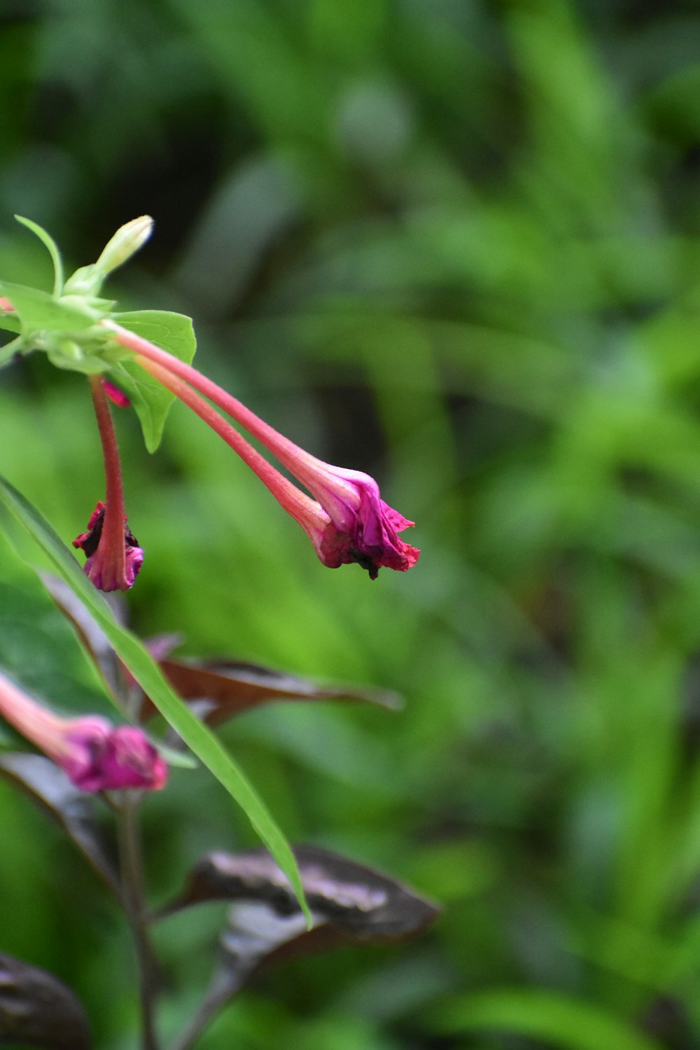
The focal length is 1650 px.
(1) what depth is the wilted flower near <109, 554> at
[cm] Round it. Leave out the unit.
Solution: 19
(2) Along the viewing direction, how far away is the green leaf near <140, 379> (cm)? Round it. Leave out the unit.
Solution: 19
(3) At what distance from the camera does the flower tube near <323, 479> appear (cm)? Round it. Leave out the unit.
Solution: 19
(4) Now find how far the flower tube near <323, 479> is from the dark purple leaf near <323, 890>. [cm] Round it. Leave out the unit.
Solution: 5
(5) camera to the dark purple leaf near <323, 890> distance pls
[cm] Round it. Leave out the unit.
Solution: 20
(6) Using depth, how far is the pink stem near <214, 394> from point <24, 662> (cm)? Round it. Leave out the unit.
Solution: 4
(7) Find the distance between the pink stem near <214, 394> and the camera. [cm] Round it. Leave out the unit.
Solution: 18
